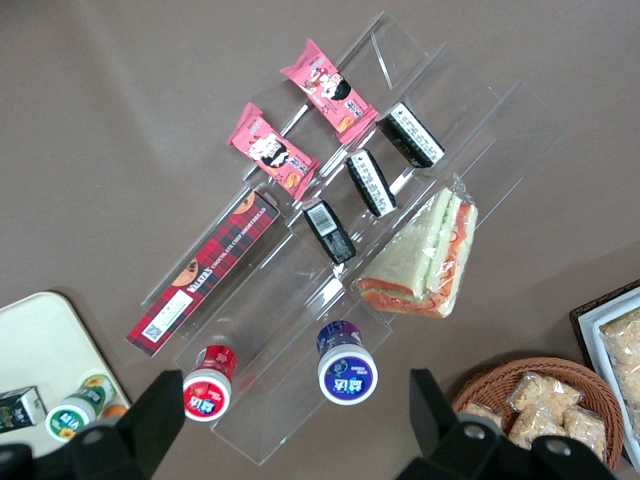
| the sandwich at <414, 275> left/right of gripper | Right |
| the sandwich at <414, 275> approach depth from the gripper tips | 17.2 cm |
